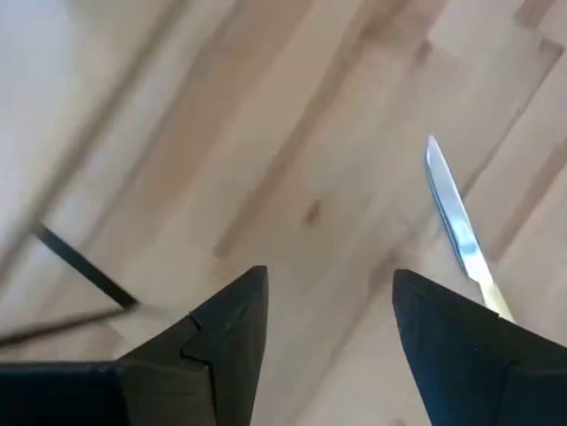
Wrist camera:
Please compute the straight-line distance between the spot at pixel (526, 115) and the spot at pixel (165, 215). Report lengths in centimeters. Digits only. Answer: 27.7
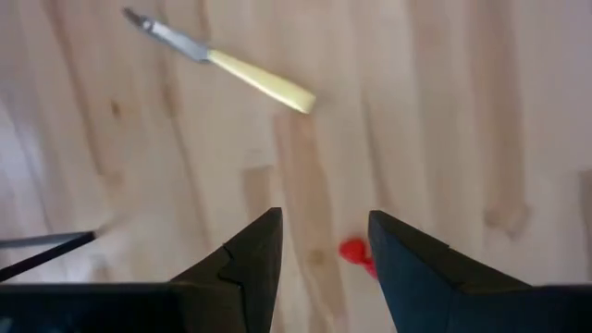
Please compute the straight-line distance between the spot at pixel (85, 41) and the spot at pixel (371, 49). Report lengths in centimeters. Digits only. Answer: 29.5
